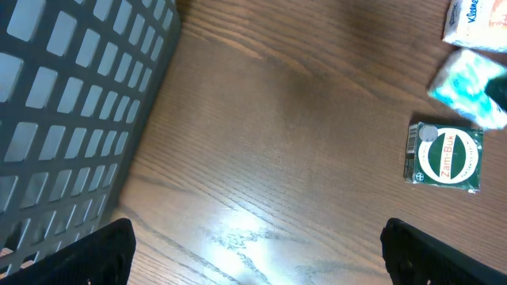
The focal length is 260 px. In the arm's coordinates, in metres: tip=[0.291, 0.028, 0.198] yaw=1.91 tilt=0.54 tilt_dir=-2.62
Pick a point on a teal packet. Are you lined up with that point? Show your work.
Teal packet: pixel (469, 85)
Where the gripper would land: (272, 186)
Error right in the picture ≈ 0.198 m
Error up in the picture ≈ 0.106 m
Picture right, in the arm's axes = (cos(yaw), sin(yaw)) = (cos(1.91), sin(1.91)) = (-0.333, 0.943)
Picture up, in the arm's axes = (-sin(yaw), cos(yaw)) = (-0.943, -0.333)
Move = error right · picture right + error up · picture up = 0.198 · (-0.333, 0.943) + 0.106 · (-0.943, -0.333) = (-0.166, 0.151) m
Target = tip + move = (0.291, 0.028) + (-0.166, 0.151) = (0.125, 0.179) m
Length of the move = √((-0.166)² + 0.151²) = 0.224 m
Lined up (within 0.02 m)? 0.224 ≥ 0.02, so no
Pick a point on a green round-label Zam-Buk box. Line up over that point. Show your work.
Green round-label Zam-Buk box: pixel (444, 146)
Where the gripper would land: (272, 186)
Error right in the picture ≈ 0.174 m
Error up in the picture ≈ 0.046 m
Picture right, in the arm's axes = (cos(yaw), sin(yaw)) = (cos(1.91), sin(1.91)) = (-0.333, 0.943)
Picture up, in the arm's axes = (-sin(yaw), cos(yaw)) = (-0.943, -0.333)
Move = error right · picture right + error up · picture up = 0.174 · (-0.333, 0.943) + 0.046 · (-0.943, -0.333) = (-0.101, 0.149) m
Target = tip + move = (0.291, 0.028) + (-0.101, 0.149) = (0.190, 0.177) m
Length of the move = √((-0.101)² + 0.149²) = 0.180 m
Already lined up (within 0.02 m)? 0.180 ≥ 0.02, so no
